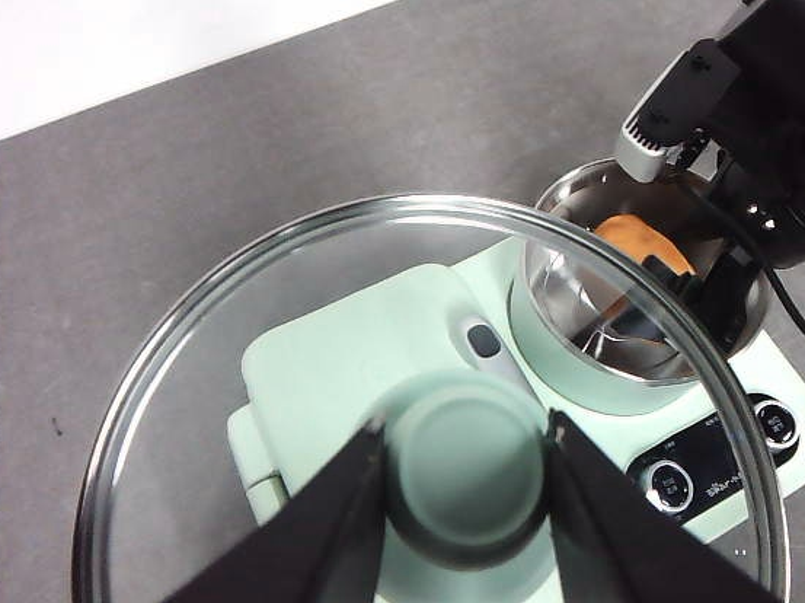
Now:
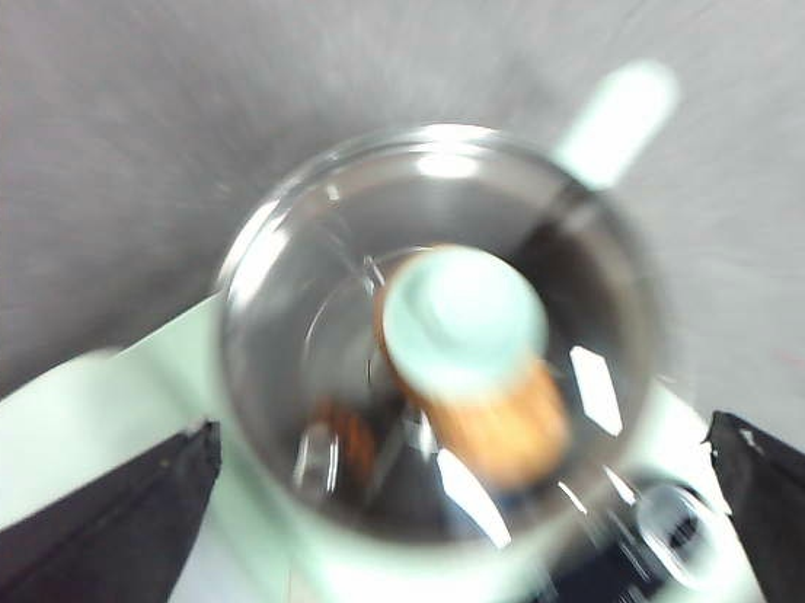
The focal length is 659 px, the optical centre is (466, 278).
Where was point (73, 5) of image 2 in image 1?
[401, 75]
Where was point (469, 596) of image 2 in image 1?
[630, 436]
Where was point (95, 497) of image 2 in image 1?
on the gripper
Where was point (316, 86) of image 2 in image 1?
[543, 137]
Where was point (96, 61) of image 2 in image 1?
[412, 110]
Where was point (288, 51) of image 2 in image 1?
[528, 114]
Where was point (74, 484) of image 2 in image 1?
[424, 321]
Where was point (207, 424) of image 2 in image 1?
on the gripper
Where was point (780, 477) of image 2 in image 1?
on the gripper
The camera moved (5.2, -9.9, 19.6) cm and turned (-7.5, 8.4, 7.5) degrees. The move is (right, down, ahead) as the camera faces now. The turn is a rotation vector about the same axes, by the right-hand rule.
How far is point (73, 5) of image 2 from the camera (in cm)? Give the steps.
Match in image 1: (401, 75)
Lens distortion: small
With the camera's turn undone = (401, 75) rotated by (7.5, -8.4, -7.5) degrees = (261, -14)
Disparity in x = 261 - 73 = 188 px
Pixels from centre = 261 - 466 = -205 px
Depth = (focal length × move right - pixels from centre × move ahead) / disparity = (659 × 5.2 - (-205) × 19.6) / 188 = (3426.8 - (-4018)) / 188 = 7444.8 / 188 = 39.6 cm
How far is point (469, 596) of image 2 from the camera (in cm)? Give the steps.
Match in image 1: (630, 436)
Lens distortion: small
With the camera's turn undone = (630, 436) rotated by (7.5, -8.4, -7.5) degrees = (541, 329)
Disparity in y = 329 - 596 = -267 px
Pixels from centre = 329 - 278 = 51 px
Depth = (focal length × move down - pixels from centre × move ahead) / disparity = (659 × (-9.9) - 51 × 19.6) / (-267) = (-6524.1 - 999.6) / (-267) = -7523.7 / (-267) = 28.2 cm
